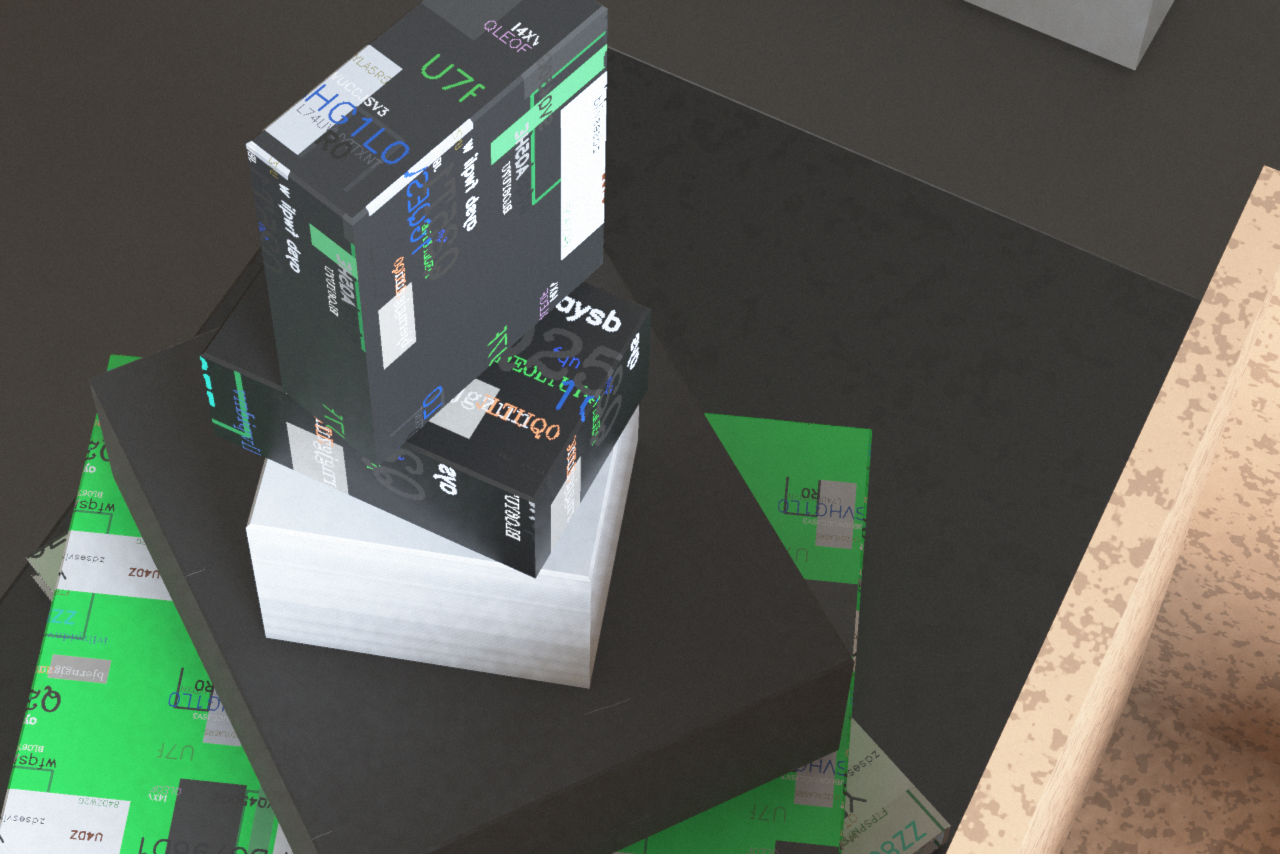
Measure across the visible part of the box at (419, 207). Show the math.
Real size ≈ 9.3 cm
Opposite edges: (275, 338), (606, 39)
Size in pixels = √((606 − 275)² + (338 − 39)²) = 446 px
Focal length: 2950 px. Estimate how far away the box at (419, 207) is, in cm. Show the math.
Depth = focal length × real size ÷ size in pixels = 2950 × 9.3 ÷ 446 = 61.5 cm
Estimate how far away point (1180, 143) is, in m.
2.045
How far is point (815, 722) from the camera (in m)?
0.717
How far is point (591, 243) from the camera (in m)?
0.637
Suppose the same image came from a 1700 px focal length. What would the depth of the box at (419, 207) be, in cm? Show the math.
Depth = focal length × real size ÷ size in pixels = 1700 × 9.3 ÷ 446 = 35.4 cm
